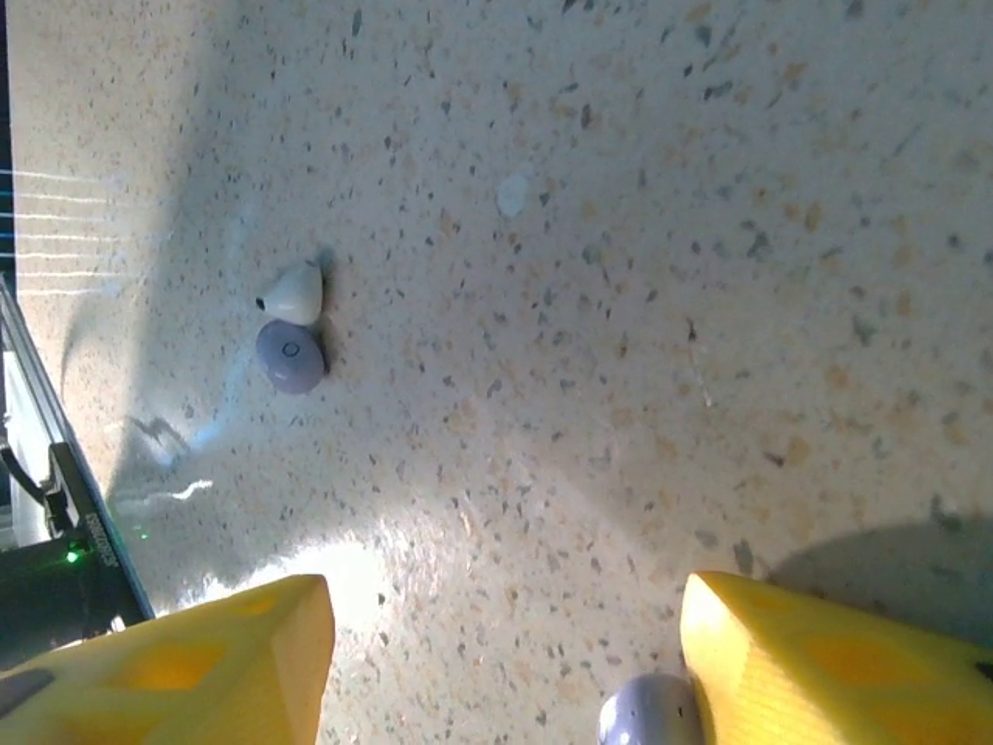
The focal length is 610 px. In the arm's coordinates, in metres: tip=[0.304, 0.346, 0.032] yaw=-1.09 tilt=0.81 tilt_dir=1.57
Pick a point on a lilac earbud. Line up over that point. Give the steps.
Lilac earbud: pixel (649, 719)
Spot straight below the gripper: (591, 560)
Error right in the image ~ 0.019 m
Error up in the image ~ -0.015 m
Image right, in the arm's axes = (cos(yaw), sin(yaw)) = (cos(-1.09), sin(-1.09)) = (0.462, -0.887)
Image up, in the arm's axes = (-sin(yaw), cos(yaw)) = (0.887, 0.462)
Move = error right * image right + error up * image up = 0.019 * (0.462, -0.887) + (-0.015) * (0.887, 0.462) = (-0.005, -0.024) m
New position = tip + move = (0.304, 0.346) + (-0.005, -0.024) = (0.299, 0.322) m
Distance to move = sqrt((-0.005)**2 + (-0.024)**2) = 0.025 m
Lined up before moving (within 0.02 m)? 0.025 >= 0.02, so no
